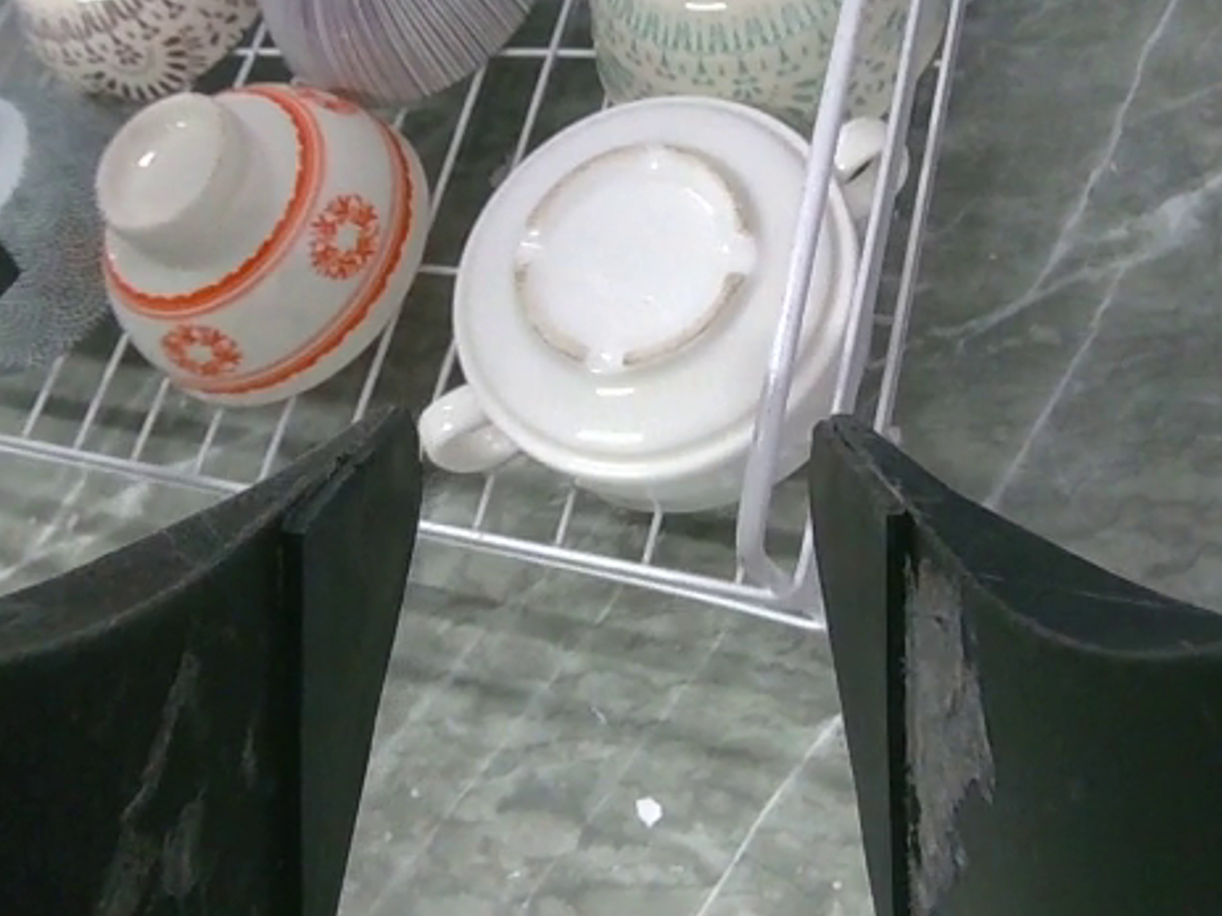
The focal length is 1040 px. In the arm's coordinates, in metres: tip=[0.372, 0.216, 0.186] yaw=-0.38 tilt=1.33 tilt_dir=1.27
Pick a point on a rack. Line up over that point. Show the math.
Rack: pixel (96, 413)
Where the gripper would land: (833, 608)
Error right in the picture ≈ -0.291 m
Error up in the picture ≈ 0.089 m
Picture right, in the arm's axes = (cos(yaw), sin(yaw)) = (cos(-0.38), sin(-0.38)) = (0.929, -0.371)
Picture up, in the arm's axes = (-sin(yaw), cos(yaw)) = (0.371, 0.929)
Move = error right * picture right + error up * picture up = -0.291 * (0.929, -0.371) + 0.089 * (0.371, 0.929) = (-0.237, 0.191) m
Goal = tip + move = (0.372, 0.216) + (-0.237, 0.191) = (0.135, 0.407) m
Length of the move = sqrt((-0.237)^2 + 0.191^2) = 0.304 m
Lined up already (within 0.02 m)? 0.304 >= 0.02, so no
